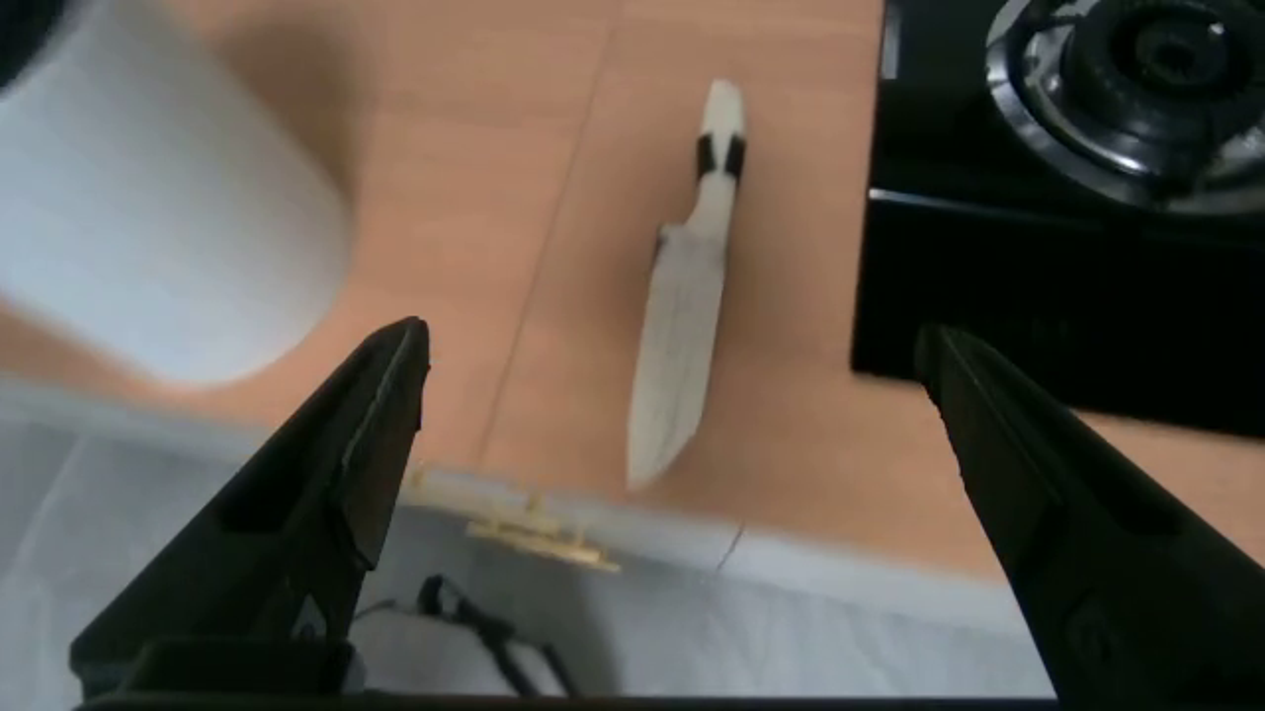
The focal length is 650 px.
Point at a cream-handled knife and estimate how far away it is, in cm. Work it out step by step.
Pixel: (686, 277)
Endpoints: (652, 279), (722, 290)
Size in pixels = √((722 - 652)² + (290 - 279)²) = 71 px
Real size ≈ 4.4 cm
Distance from the camera = focal length × real size / size in pixels = 650 × 4.4 / 71 = 40.3 cm
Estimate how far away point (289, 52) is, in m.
0.527
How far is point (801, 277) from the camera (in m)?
0.410
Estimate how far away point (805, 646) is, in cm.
103.1
